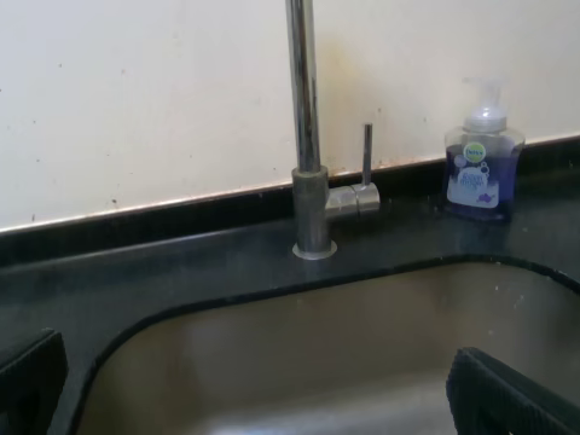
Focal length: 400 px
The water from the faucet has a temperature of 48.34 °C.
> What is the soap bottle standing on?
Countertop
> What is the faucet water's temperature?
48.34 °C
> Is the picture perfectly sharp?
No, slightly soft
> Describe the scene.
A kitchen-style sink with a metal basin is set into a dark countertop against a pale, stained wall. A chrome faucet stands behind the basin, with a bottle of purple liquid soap to its right. Dark gripper fingers show at the lower left and right edges.
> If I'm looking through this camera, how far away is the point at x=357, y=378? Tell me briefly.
47.1 cm or so.
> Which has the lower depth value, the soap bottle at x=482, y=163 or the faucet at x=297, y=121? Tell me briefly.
Looks like the faucet.
